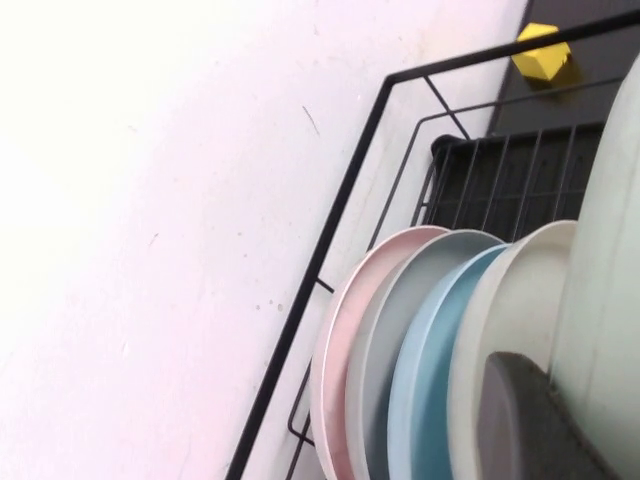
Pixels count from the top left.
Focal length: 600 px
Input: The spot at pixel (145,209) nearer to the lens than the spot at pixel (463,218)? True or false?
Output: True.
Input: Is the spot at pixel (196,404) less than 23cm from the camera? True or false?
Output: False.
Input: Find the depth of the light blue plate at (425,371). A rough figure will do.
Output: Roughly 29cm.
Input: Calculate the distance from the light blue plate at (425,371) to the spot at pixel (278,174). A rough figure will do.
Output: Roughly 22cm.
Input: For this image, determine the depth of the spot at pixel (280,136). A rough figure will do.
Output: Roughly 47cm.
